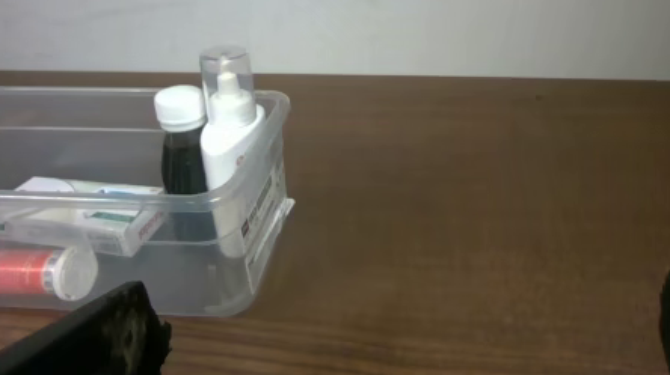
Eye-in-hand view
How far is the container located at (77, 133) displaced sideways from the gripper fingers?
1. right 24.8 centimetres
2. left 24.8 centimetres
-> 2
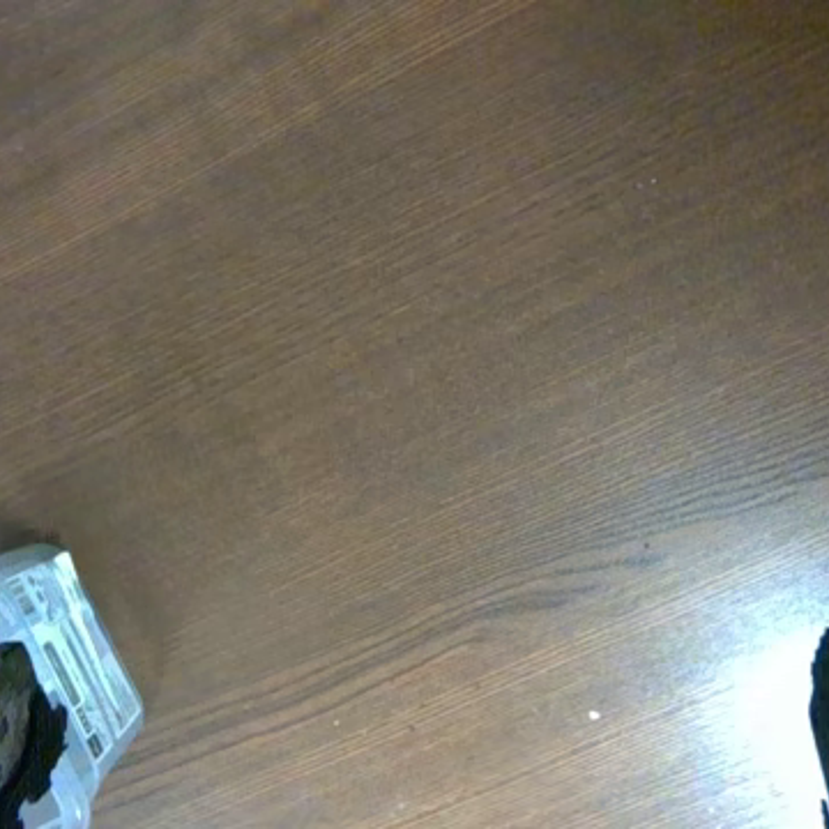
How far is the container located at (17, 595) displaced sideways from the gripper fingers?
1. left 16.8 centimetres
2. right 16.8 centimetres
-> 1
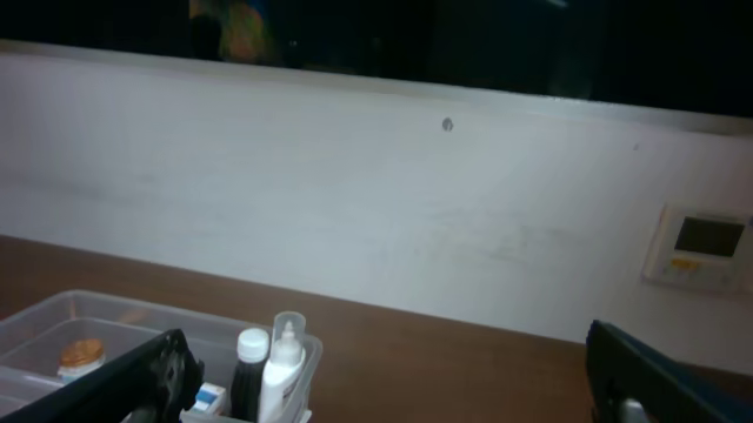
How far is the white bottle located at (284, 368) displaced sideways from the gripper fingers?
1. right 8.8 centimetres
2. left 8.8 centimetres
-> 2
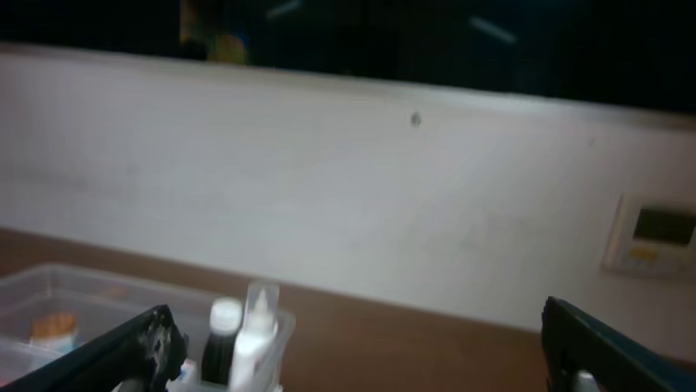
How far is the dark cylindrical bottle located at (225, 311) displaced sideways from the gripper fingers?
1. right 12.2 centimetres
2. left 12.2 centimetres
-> 2
